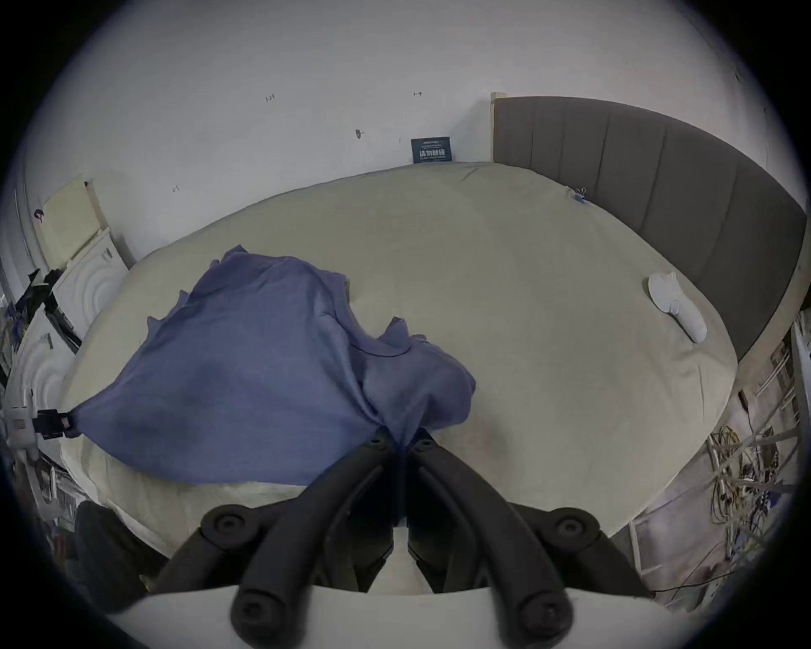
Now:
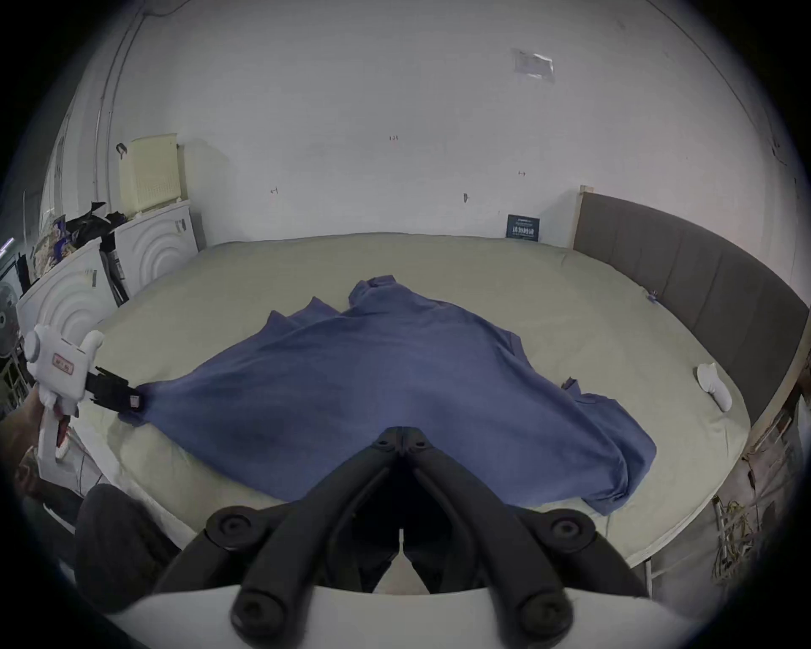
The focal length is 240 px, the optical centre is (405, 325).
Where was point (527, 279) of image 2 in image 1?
[406, 202]
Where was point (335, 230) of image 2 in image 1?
[238, 206]
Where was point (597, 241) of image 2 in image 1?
[514, 148]
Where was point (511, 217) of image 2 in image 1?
[415, 142]
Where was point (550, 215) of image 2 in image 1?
[461, 131]
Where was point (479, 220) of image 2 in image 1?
[379, 153]
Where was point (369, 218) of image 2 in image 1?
[266, 183]
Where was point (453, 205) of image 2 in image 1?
[347, 145]
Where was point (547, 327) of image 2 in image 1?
[399, 255]
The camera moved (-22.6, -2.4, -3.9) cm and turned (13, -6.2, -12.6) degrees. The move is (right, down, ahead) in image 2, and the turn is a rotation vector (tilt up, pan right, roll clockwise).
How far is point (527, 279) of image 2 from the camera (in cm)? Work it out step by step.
Match in image 1: (406, 202)
Lens distortion: too large to triangulate
Depth by eye ≈ 59.7 cm
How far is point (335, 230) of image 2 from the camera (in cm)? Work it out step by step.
Match in image 1: (238, 206)
Lens distortion: too large to triangulate
Depth by eye ≈ 113.6 cm
